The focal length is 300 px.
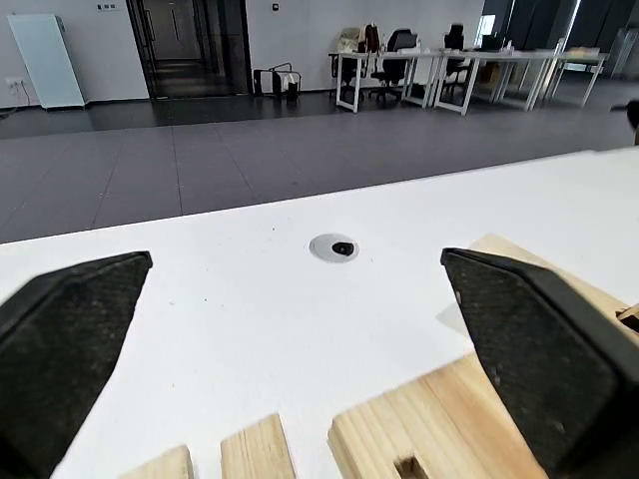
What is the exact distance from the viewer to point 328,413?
8.19 inches

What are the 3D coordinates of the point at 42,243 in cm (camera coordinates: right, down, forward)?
(-33.9, -1.0, 37.2)

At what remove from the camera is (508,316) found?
0.222 feet

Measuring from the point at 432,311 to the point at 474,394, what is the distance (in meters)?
0.105

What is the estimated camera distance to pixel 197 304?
294mm

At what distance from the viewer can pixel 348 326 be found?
276mm

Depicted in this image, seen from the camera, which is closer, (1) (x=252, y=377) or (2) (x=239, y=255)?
(1) (x=252, y=377)

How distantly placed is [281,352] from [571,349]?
22.2 cm

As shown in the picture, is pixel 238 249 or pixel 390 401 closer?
pixel 390 401

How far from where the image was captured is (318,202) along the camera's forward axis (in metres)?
0.500

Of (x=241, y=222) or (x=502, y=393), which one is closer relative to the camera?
(x=502, y=393)

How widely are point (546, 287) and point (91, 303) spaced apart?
0.100 meters

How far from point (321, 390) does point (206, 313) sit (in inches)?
5.18

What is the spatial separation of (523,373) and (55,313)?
9.7 cm

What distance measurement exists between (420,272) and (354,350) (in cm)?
14.3

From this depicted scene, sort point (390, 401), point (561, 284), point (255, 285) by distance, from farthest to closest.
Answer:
1. point (255, 285)
2. point (390, 401)
3. point (561, 284)

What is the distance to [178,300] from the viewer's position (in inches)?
11.69

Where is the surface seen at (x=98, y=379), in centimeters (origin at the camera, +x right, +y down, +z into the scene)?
(-5.3, 3.1, 7.3)

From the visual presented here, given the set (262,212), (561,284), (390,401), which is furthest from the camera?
(262,212)

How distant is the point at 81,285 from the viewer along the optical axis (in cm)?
6.8

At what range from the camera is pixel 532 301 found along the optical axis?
6.0cm

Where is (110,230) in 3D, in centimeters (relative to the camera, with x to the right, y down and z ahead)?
(-27.7, -3.0, 40.6)

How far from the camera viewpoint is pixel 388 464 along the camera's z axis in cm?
16.2
